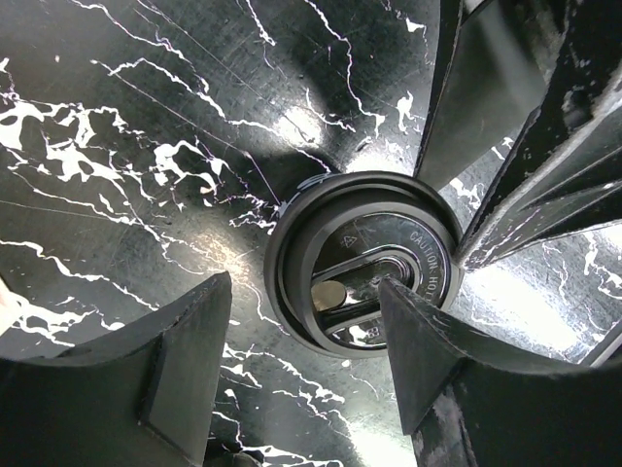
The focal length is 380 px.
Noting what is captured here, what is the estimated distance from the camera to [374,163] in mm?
252

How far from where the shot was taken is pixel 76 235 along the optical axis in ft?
0.750

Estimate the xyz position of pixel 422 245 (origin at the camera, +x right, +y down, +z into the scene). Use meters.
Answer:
(0.044, 0.003, 0.153)

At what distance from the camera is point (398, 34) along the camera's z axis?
231 millimetres

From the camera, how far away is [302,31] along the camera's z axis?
220mm

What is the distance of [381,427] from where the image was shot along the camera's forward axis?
0.323 m

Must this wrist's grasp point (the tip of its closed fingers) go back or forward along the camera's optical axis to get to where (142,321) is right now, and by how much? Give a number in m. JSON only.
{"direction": "back", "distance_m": 0.054}

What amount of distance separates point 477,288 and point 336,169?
5.96 inches

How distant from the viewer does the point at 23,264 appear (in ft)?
0.747

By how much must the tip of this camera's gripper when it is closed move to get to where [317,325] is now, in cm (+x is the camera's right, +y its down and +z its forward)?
(0.4, 1.6, 0.2)

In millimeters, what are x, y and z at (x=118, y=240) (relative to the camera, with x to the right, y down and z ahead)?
(-121, 2, 234)

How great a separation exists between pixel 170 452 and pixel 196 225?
0.171 metres

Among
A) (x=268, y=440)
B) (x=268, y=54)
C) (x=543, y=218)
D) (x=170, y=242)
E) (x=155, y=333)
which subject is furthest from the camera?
(x=268, y=440)

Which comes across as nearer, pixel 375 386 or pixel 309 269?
pixel 309 269

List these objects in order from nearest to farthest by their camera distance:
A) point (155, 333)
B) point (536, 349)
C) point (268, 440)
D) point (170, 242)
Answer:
point (155, 333)
point (170, 242)
point (268, 440)
point (536, 349)

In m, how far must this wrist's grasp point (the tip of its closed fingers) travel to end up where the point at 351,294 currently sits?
0.020

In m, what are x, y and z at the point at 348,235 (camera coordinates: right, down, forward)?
(0.014, 0.000, 0.147)

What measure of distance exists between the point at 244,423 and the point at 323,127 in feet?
0.751

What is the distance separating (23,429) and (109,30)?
218 mm

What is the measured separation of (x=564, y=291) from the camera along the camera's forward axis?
12.50 inches

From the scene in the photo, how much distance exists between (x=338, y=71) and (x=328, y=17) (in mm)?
30

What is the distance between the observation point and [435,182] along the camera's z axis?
0.177 metres

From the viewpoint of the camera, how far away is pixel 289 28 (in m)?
0.218

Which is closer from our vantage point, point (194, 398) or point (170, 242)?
point (194, 398)

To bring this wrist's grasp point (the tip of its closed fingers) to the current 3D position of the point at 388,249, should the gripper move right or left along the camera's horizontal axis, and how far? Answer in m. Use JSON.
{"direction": "right", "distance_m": 0.032}

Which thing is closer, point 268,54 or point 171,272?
point 268,54

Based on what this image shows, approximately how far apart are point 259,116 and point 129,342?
0.178 m
